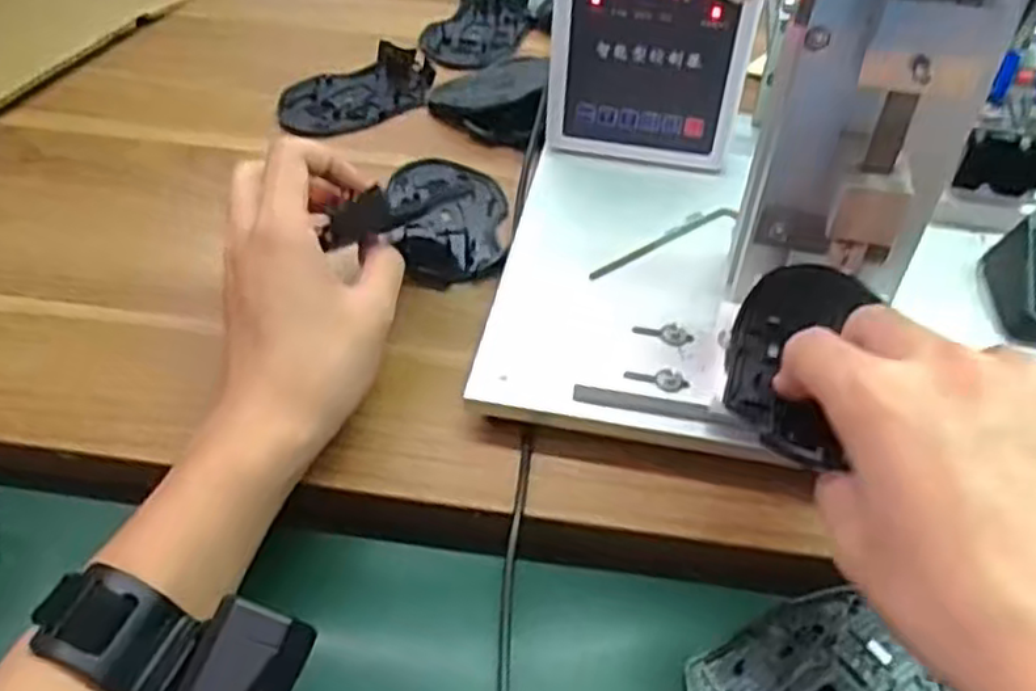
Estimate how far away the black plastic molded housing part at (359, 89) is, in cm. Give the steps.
Endpoints: (284, 131), (428, 61)
Real size ≈ 11.2 cm
Size in the image = √((428 − 284)² + (131 − 61)²) = 160 px
Focal length ≈ 880 px
Distance = focal length × real size / size in the image = 880 × 11.2 / 160 = 61.6 cm
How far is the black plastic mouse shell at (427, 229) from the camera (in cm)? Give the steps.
Endpoints: (328, 217), (509, 217)
Real size ≈ 10.7 cm
Size in the image = 509 − 328 = 181 px
Distance = focal length × real size / size in the image = 880 × 10.7 / 181 = 52.0 cm
